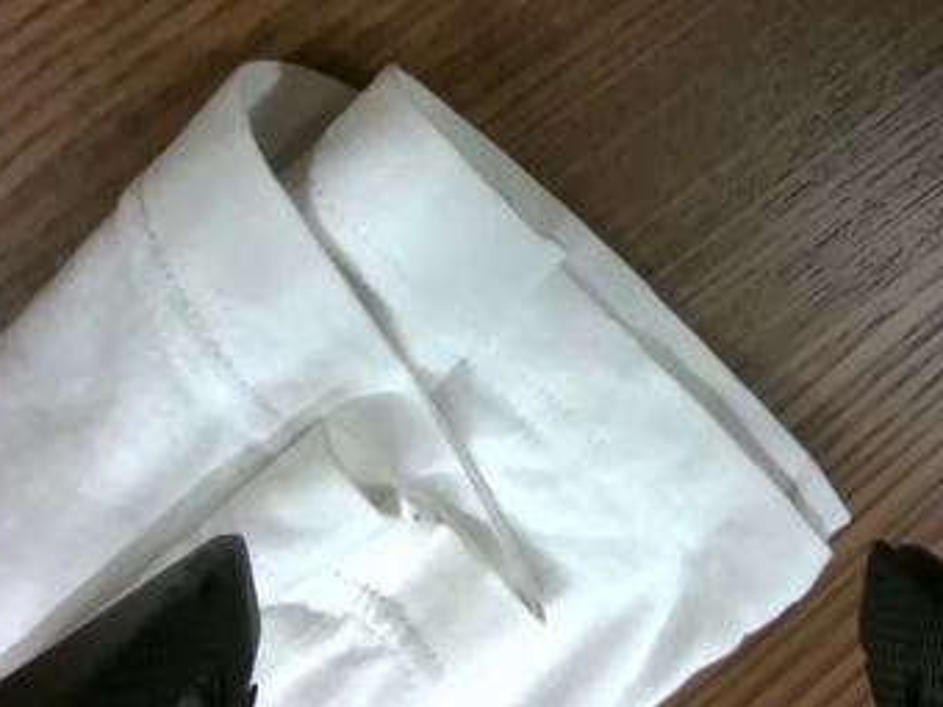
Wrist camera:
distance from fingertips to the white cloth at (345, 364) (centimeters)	7.1
